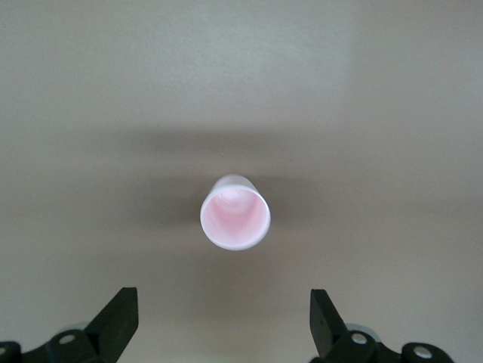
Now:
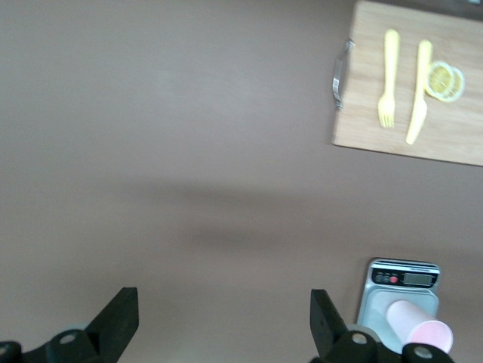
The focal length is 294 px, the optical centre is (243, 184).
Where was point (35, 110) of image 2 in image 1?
[143, 120]
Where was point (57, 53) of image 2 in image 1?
[165, 38]
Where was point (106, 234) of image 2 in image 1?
[239, 261]
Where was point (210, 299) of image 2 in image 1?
[359, 319]
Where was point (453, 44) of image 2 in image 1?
out of view
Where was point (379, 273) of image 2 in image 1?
out of view
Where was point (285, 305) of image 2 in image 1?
[444, 316]
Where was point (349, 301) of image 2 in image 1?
out of view
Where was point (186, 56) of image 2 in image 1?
[339, 22]
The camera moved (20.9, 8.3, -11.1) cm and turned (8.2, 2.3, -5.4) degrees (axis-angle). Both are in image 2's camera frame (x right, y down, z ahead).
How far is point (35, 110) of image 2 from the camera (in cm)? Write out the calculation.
In image 1: (143, 120)
Lens distortion: small
Corrected for the turn = (143, 120) rotated by (-8.2, -2.3, 5.4) degrees = (137, 153)
Shift in x = 137 - 35 = 102 px
Pixels from centre = 137 - 243 = -106 px
Depth = (focal length × move right - pixels from centre × move ahead) / shift = (294 × 20.9 - (-106) × (-11.1)) / 102 = (6144.6 - 1176.6) / 102 = 4968 / 102 = 48.7 cm
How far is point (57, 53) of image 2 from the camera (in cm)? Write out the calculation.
In image 1: (165, 38)
Lens distortion: small
Corrected for the turn = (165, 38) rotated by (-8.2, -2.3, 5.4) degrees = (169, 79)
Shift in x = 169 - 57 = 112 px
Pixels from centre = 169 - 243 = -74 px
Depth = (focal length × move right - pixels from centre × move ahead) / shift = (294 × 20.9 - (-74) × (-11.1)) / 112 = (6144.6 - 821.4) / 112 = 5323.2 / 112 = 47.5 cm
